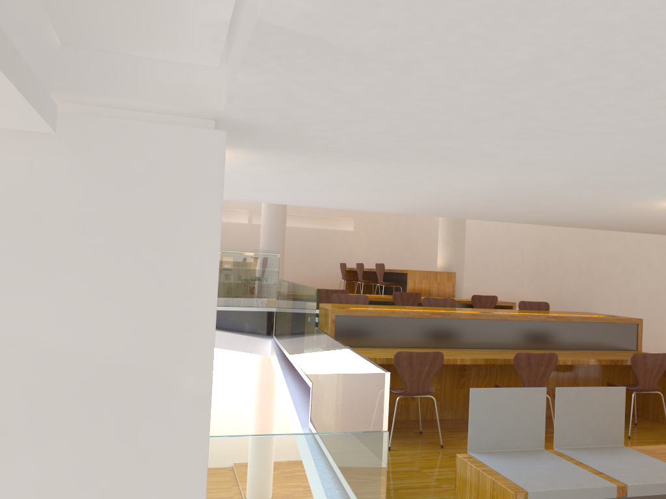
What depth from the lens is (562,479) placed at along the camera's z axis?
264 centimetres

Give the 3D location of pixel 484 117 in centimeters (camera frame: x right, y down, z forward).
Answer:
(28, -25, 109)

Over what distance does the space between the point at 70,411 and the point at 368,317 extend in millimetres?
3877

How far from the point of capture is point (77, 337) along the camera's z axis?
3.59 feet

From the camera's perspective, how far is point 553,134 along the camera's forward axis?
1.19 metres

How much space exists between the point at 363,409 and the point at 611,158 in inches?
82.6

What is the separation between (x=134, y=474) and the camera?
1.12 meters

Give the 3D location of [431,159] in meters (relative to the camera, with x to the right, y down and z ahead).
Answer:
(0.26, -0.24, 1.51)

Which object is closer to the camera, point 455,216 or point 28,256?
point 28,256

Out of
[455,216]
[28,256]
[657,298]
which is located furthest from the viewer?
[657,298]

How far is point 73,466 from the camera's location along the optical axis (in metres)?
1.09

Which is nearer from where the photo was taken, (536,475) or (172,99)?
(172,99)

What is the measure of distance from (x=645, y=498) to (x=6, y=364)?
3.42 meters

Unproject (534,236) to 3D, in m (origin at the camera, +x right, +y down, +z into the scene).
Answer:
(3.39, -0.22, 9.73)

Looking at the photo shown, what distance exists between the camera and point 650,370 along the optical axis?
4732mm

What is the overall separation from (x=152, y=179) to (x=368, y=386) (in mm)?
2173

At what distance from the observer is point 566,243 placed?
8.92 meters

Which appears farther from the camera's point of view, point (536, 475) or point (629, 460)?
point (629, 460)

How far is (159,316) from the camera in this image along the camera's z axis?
1.14 meters

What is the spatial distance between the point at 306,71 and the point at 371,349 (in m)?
4.01

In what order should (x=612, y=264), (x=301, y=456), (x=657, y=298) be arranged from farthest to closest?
(x=612, y=264)
(x=657, y=298)
(x=301, y=456)

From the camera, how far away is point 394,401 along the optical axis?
4872 millimetres

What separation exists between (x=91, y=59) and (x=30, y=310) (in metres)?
0.48
